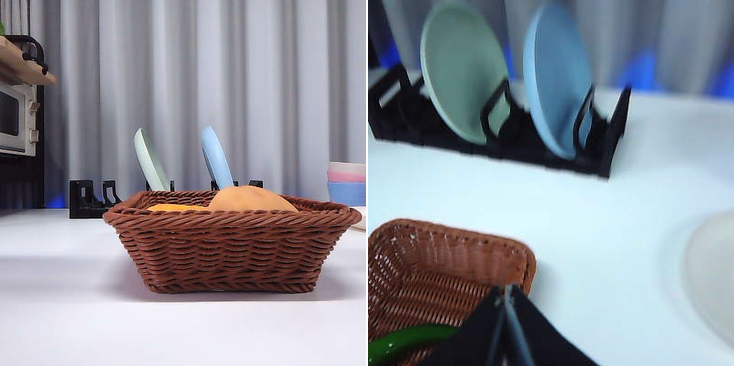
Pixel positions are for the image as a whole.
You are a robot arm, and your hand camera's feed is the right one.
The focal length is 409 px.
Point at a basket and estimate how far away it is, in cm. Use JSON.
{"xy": [425, 282], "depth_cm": 47.7}
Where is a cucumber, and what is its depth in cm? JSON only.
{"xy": [389, 349], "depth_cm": 39.0}
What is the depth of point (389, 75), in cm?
70.4
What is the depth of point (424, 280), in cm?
48.0
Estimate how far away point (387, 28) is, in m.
0.840
